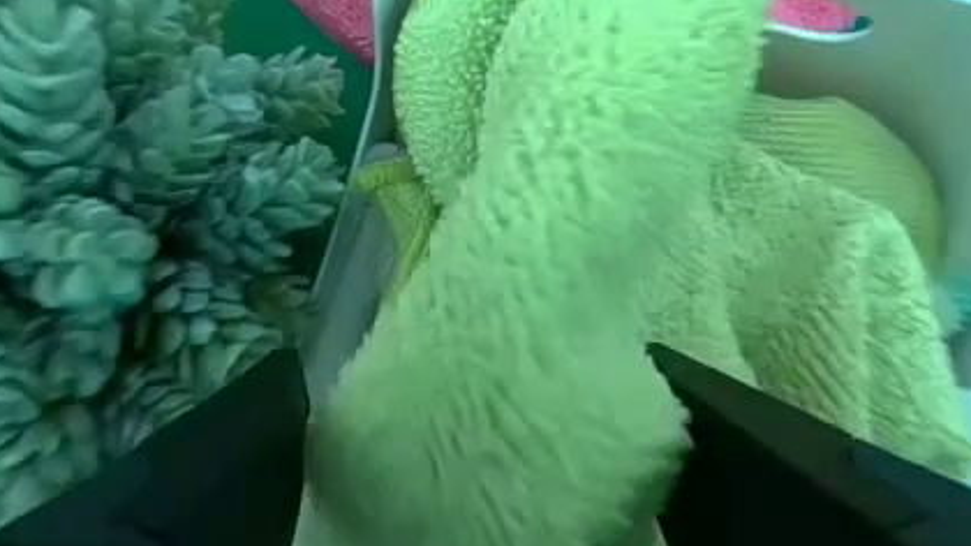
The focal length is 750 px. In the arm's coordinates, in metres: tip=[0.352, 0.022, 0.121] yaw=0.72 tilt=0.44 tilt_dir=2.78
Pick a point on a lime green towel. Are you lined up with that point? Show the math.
Lime green towel: pixel (544, 290)
Spot straight below the gripper: (464, 393)
Error right in the image ≈ 0.012 m
Error up in the image ≈ 0.015 m
Image right, in the arm's axes = (cos(yaw), sin(yaw)) = (cos(0.72), sin(0.72)) = (0.752, 0.659)
Image up, in the arm's axes = (-sin(yaw), cos(yaw)) = (-0.659, 0.752)
Move = error right × image right + error up × image up = 0.012 × (0.752, 0.659) + 0.015 × (-0.659, 0.752) = (-0.001, 0.019) m
Target = tip + move = (0.352, 0.022) + (-0.001, 0.019) = (0.351, 0.041) m
Length of the move = √((-0.001)² + 0.019²) = 0.019 m
Lined up (within 0.02 m)? 0.019 < 0.02, so yes
